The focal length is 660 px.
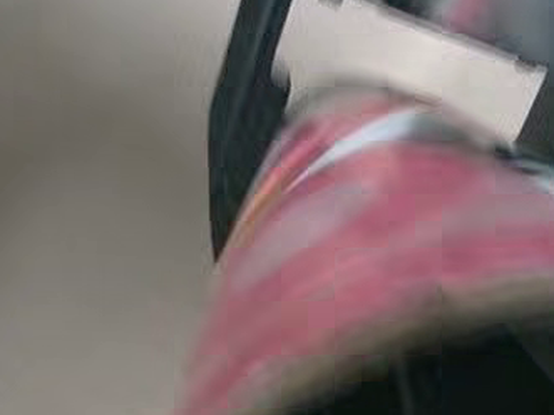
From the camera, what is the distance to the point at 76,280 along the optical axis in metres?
0.184

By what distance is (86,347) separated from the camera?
0.571 feet

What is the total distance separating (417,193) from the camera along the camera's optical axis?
6.9 cm

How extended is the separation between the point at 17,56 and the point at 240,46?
0.111 meters

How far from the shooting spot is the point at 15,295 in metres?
0.177

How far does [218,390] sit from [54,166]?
16.0 centimetres

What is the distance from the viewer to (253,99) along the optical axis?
0.482 ft

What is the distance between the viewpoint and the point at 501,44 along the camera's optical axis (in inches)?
3.48

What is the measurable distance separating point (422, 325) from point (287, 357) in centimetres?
1.1

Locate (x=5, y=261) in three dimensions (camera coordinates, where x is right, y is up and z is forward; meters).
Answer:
(-0.072, -0.015, 0.181)

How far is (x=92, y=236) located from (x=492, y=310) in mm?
163

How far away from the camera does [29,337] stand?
0.172 meters

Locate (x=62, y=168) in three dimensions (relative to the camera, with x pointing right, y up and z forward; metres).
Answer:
(-0.064, 0.012, 0.203)

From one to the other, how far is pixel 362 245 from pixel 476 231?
1.1cm

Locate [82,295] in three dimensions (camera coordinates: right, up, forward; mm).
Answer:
(-52, -24, 182)

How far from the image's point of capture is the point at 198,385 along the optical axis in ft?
0.214

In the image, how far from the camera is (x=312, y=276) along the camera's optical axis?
0.061 metres
